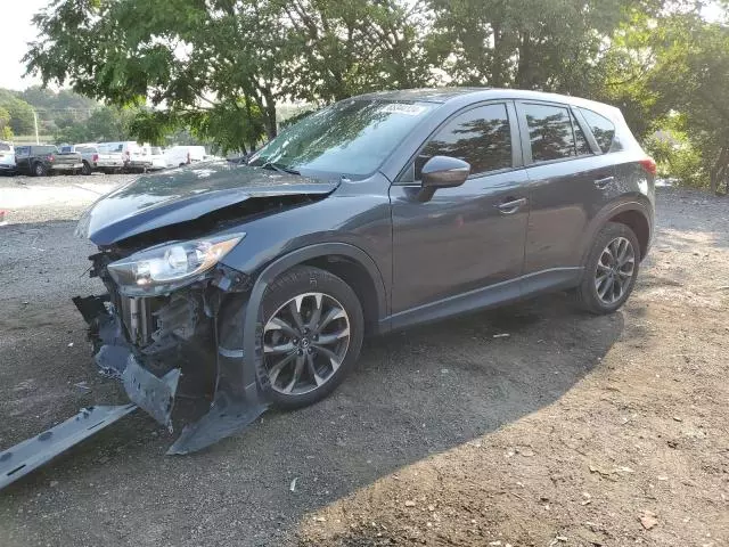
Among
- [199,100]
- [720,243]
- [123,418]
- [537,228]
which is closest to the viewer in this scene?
[123,418]

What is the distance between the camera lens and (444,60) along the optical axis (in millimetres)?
13523

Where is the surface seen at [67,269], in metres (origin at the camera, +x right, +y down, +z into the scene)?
(-3.25, -0.04, 6.92)

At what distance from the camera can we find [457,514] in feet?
8.87

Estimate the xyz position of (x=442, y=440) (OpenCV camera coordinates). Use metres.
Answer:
(0.41, 0.87, 3.30)

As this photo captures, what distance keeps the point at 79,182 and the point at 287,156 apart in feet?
66.7

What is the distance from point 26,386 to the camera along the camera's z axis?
3.83m

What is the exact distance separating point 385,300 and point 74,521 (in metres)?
1.94

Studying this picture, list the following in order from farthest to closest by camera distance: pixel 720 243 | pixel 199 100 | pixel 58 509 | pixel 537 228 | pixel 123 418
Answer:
pixel 199 100 > pixel 720 243 > pixel 537 228 > pixel 123 418 > pixel 58 509

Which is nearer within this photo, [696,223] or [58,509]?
[58,509]

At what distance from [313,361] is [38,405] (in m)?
1.58

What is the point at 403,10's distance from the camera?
1203 centimetres

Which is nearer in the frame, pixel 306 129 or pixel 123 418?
pixel 123 418

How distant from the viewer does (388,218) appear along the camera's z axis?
144 inches

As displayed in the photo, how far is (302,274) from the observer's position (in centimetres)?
336

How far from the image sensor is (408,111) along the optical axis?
13.6 ft

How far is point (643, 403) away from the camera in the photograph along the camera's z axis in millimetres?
3754

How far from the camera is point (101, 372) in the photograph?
3590 mm

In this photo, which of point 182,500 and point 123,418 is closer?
point 182,500

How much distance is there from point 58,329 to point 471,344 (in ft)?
10.2

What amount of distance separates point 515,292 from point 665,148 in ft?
55.8

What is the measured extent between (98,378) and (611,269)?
3.90 meters

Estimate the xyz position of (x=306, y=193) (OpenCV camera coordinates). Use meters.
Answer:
(-0.31, -0.44, 3.44)
